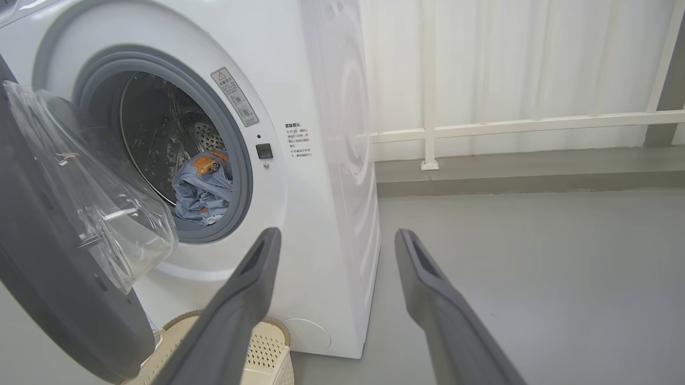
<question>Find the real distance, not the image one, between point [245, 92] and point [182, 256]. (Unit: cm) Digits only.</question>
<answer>37.5</answer>
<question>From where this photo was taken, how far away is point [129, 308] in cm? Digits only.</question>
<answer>26.3</answer>
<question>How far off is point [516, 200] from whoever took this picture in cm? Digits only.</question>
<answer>112.7</answer>
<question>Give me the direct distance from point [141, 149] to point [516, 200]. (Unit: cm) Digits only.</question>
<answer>122.3</answer>
